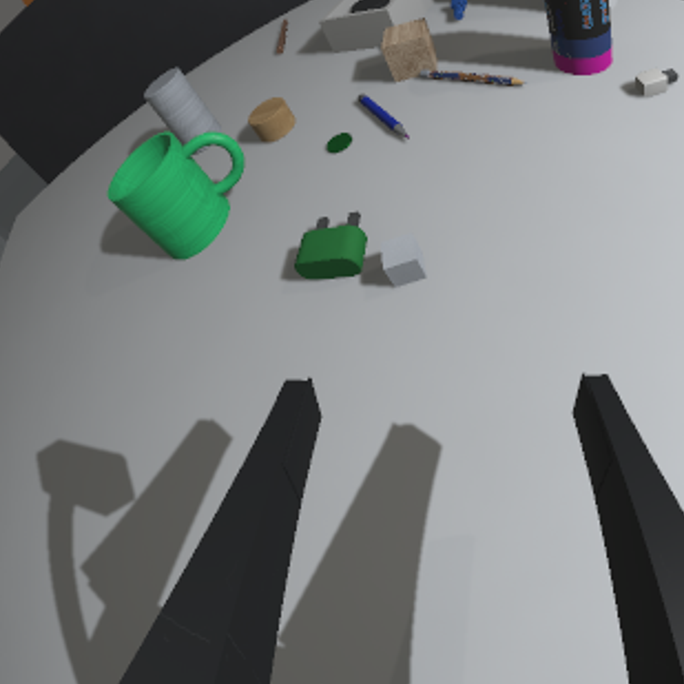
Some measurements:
How much distance separates the camera from the plug seen at column 654, row 80?
approximately 8.3 in
How much distance separates the camera from the pencil seen at column 472, row 78?
approximately 11.6 in
How much distance separates the camera from the pen seen at column 381, row 116?
approximately 12.4 in
How much distance separates the camera from point column 492, row 65?
approximately 11.8 in
How much distance separates the camera from the coin seen at column 339, row 142?
approximately 13.0 in
